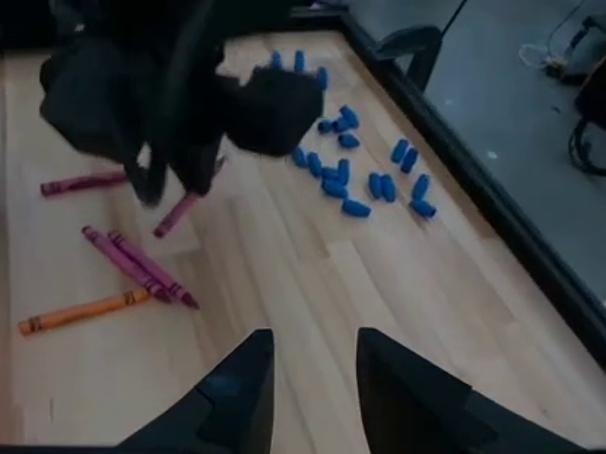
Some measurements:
For the magenta crayon at (123, 262) to line up with the gripper, a person would need to move it in this view to the right.
For horizontal centring in the image, the orange crayon at (38, 323) has to move to the right.
